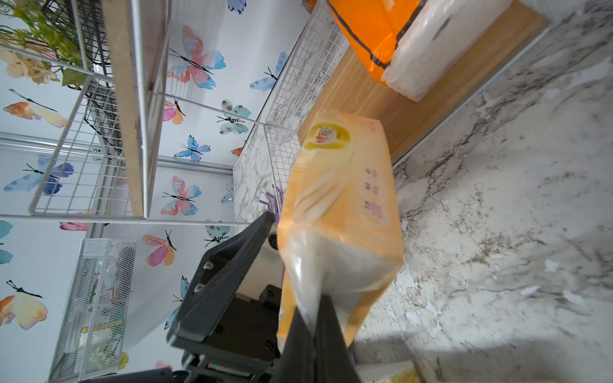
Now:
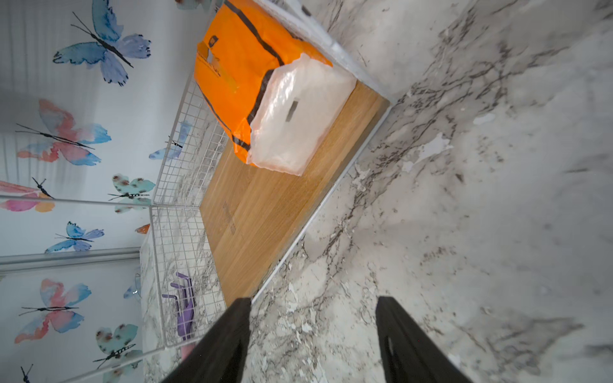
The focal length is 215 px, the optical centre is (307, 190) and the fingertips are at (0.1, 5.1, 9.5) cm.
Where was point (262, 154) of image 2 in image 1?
[399, 72]
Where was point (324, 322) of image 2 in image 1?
[416, 230]
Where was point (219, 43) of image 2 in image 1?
out of view
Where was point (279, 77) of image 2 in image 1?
out of view
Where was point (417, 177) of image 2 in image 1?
[560, 105]
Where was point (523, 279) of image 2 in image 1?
out of view
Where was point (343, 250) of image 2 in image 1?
[449, 172]
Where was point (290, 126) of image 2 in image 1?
[432, 46]
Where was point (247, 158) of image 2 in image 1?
[383, 76]
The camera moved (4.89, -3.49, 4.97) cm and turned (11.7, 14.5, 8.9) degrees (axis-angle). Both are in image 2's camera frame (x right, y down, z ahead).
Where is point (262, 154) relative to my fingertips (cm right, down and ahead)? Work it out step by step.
In image 1: (399, 72)
Lens distortion: small
Without the rotation = (399, 72) rotated by (-11.7, -14.5, -8.9) degrees = (322, 122)
Shift in x = 322 - 262 = 60 px
Pixels from centre = 322 - 307 = 15 px
Depth = (focal length * move right - pixels from centre * move ahead) / shift = (215 * 4.89 - 15 * 4.97) / 60 = (1051.35 - 74.55) / 60 = 976.8 / 60 = 16.3 cm
Right of the camera = (x - centre x) * depth / focal length = (262 - 307) * 16.3 / 215 = -3.4 cm
Down from the camera = (y - centre y) * depth / focal length = (154 - 190) * 16.3 / 215 = -2.7 cm
Offset = (right, down, depth) - fingertips = (-3.4, -2.7, 16.3) - (0.1, 5.1, 9.5) = (-3.5, -7.8, 6.8) cm
Between the fingers? no
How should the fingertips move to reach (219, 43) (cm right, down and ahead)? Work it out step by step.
In image 1: out of view, so can't triangulate
Depth ~ 16.8 cm
Right of the camera ~ -6.9 cm
Down from the camera ~ -10.8 cm
Offset = (right, down, depth) - fingertips = (-6.9, -10.8, 16.8) - (0.1, 5.1, 9.5) = (-7.0, -15.9, 7.3) cm
Between the fingers? no
